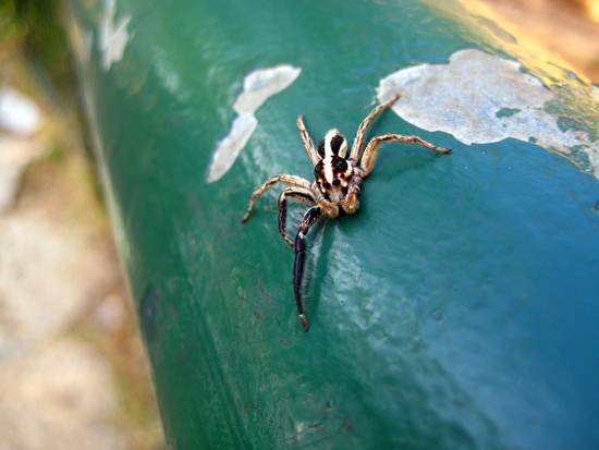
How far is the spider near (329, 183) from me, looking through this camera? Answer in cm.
5.3
